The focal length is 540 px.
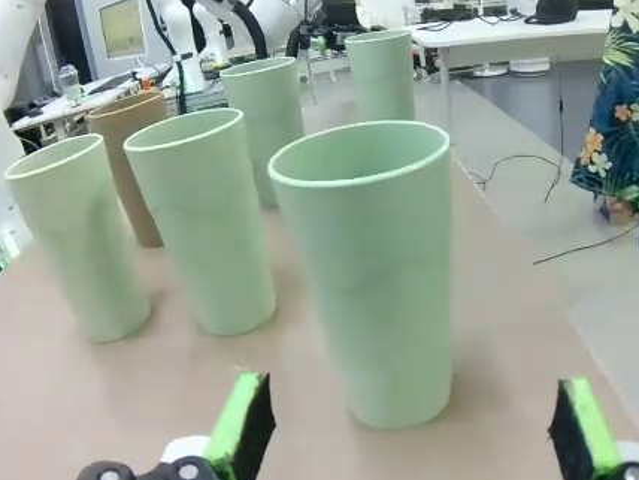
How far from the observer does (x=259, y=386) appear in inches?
4.84

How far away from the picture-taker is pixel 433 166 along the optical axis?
0.219 m

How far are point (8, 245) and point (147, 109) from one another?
0.556 meters

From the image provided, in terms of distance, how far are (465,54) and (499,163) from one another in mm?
1380

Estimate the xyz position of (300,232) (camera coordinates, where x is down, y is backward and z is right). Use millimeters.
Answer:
(-3, -245, -9)

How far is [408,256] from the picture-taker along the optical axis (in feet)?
0.765

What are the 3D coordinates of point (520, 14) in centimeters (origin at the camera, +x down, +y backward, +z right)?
(-91.0, -189.9, 79.3)

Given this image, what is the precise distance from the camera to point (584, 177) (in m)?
0.559

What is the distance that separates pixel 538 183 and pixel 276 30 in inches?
82.39

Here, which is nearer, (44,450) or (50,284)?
(44,450)

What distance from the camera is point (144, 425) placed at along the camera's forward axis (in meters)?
0.334

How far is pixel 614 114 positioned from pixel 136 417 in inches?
20.98

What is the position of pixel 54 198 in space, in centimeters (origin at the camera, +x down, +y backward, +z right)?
(-2.9, -36.5, -19.9)

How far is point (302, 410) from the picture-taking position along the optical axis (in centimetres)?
32.3

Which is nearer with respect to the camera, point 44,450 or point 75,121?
point 44,450

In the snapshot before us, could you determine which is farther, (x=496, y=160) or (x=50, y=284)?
(x=496, y=160)

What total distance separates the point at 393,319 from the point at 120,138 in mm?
387

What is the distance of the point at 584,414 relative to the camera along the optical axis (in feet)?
0.333

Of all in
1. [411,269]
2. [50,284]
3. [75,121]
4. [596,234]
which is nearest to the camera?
[411,269]

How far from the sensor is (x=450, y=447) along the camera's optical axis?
10.73 inches

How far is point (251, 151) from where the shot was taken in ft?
1.969

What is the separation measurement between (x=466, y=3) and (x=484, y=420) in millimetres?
5248

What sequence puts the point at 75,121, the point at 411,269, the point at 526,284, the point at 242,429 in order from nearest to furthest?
the point at 242,429 < the point at 411,269 < the point at 526,284 < the point at 75,121
